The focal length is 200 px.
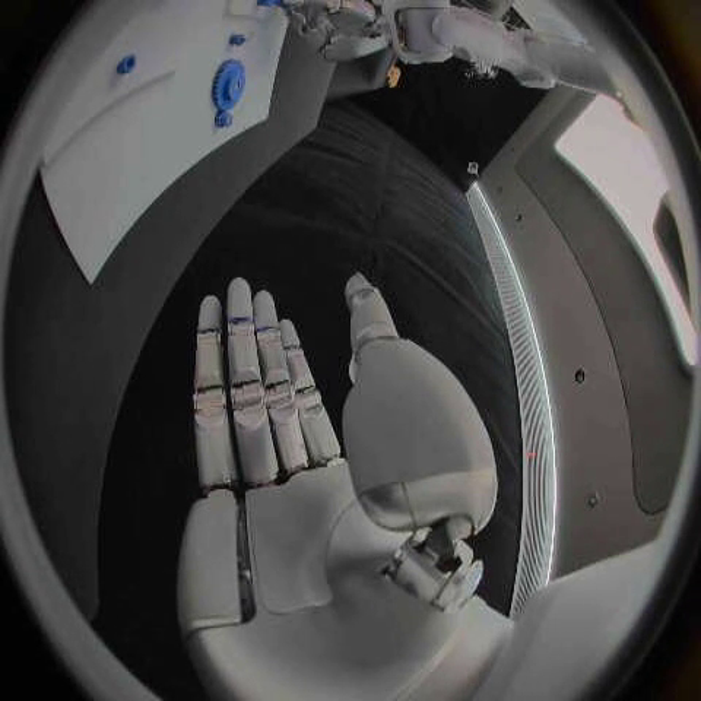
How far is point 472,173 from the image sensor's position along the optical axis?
7.148 ft

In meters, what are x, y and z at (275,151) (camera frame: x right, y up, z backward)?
(-0.179, 0.410, -0.390)

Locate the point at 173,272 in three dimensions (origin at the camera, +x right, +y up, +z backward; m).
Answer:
(-0.266, 0.096, -0.226)

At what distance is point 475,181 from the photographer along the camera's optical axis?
2.24m

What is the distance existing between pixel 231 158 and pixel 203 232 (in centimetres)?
11.6

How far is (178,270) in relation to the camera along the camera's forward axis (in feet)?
0.79

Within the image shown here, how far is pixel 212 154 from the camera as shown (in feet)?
0.64

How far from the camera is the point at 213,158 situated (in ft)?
0.66

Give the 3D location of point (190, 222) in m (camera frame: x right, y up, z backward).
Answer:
(-0.236, 0.156, -0.222)

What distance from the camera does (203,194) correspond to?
8.79 inches

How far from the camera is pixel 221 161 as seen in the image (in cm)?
22.3

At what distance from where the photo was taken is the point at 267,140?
12.99 inches

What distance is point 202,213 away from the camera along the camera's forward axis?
0.796ft
